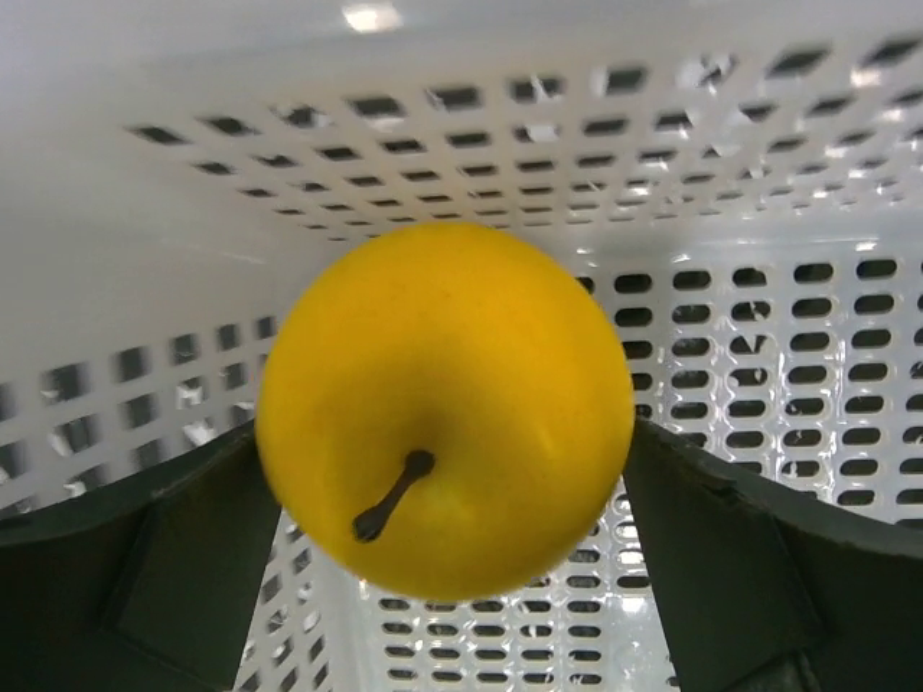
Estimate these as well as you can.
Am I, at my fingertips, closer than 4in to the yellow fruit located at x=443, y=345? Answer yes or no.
yes
